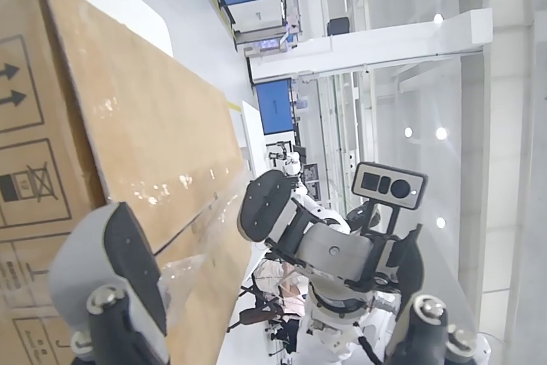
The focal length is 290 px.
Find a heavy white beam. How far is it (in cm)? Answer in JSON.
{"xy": [463, 33], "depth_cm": 371.4}
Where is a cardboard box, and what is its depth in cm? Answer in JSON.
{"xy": [26, 110], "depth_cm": 10.4}
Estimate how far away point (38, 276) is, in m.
0.122
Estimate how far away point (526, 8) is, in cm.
334.6
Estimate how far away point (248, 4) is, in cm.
425.9
